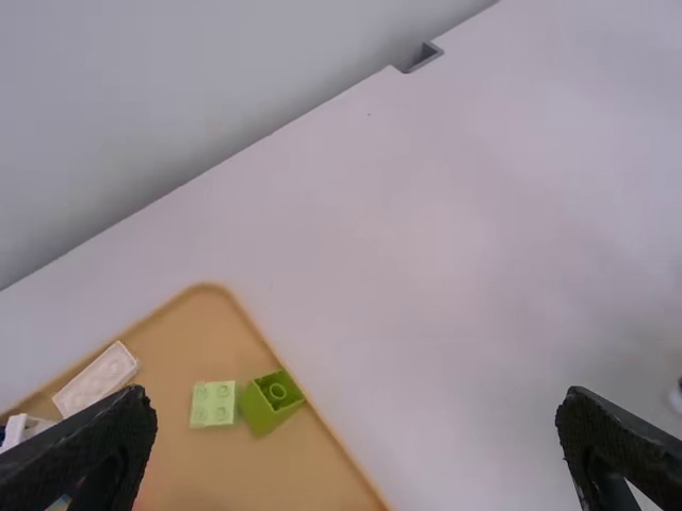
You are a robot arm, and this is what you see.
Question: From the camera's point of view, is the point at (x=61, y=326) or the pale green block located at (x=214, y=405) farther away?
Answer: The point at (x=61, y=326)

Question: From the camera's point of view, is the darker green block located at (x=272, y=400) or the point at (x=307, y=63) farther away?
Answer: The point at (x=307, y=63)

Question: From the camera's point of view, is the point at (x=97, y=244) or the point at (x=122, y=352) farther away?
Answer: The point at (x=97, y=244)

Question: From the camera's point of view, is the point at (x=573, y=424) or the point at (x=51, y=311) farther away?
Answer: The point at (x=51, y=311)

Question: the camera and the point at (x=542, y=328) more than 20cm apart? Yes or no?
Answer: Yes

Question: So how far away from us is the white block located at (x=97, y=377) in this picture?
Answer: About 33.7cm

